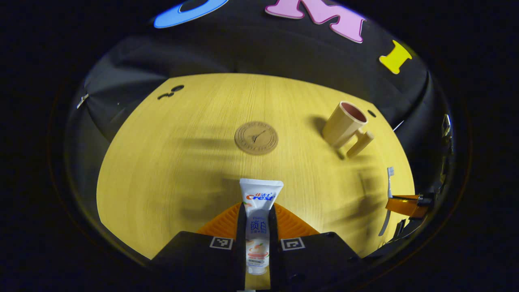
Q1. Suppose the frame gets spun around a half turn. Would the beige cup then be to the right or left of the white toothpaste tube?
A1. left

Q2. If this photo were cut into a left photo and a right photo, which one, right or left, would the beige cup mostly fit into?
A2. right

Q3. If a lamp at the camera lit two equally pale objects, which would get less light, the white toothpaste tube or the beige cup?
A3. the beige cup

